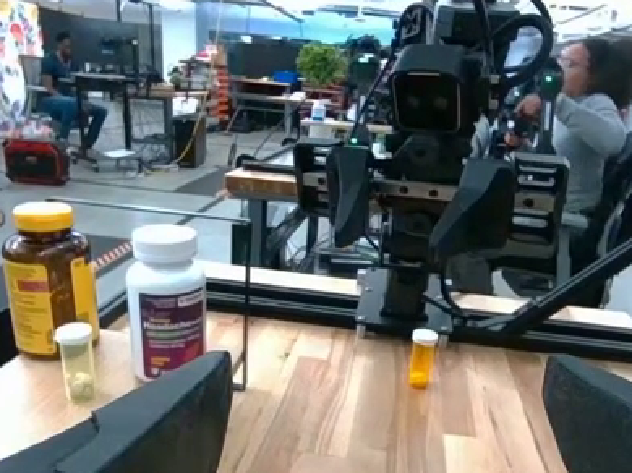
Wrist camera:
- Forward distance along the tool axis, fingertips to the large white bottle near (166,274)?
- About 30.5 cm along the axis.
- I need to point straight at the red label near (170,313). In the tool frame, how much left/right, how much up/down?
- The gripper should go 15.9 cm left and 11.0 cm down.
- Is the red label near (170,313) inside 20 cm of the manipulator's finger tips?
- No.
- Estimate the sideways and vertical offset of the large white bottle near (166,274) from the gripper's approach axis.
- It's 16.2 cm left and 7.9 cm down.
